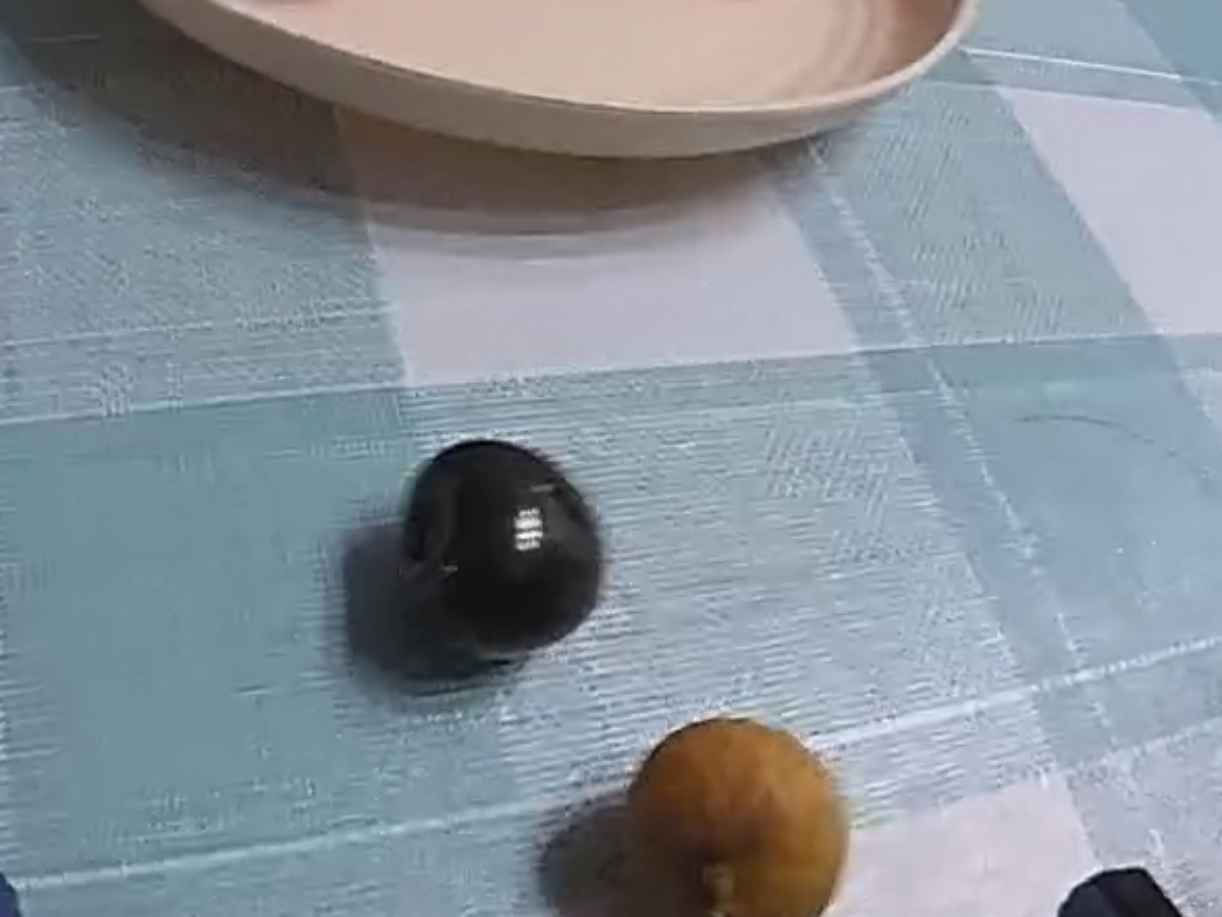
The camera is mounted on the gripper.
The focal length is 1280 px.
### An arrow in the image starts at the dark plum and ends at the small brown fruit seen at 734,834. Ignoring vertical movement, which way does it point, left or right?
A. right B. left
A. right

### Suppose the image is rotated so its right edge becomes the top edge. Would the small brown fruit seen at 734,834 be above or below the dark plum?
A. below B. above
B. above

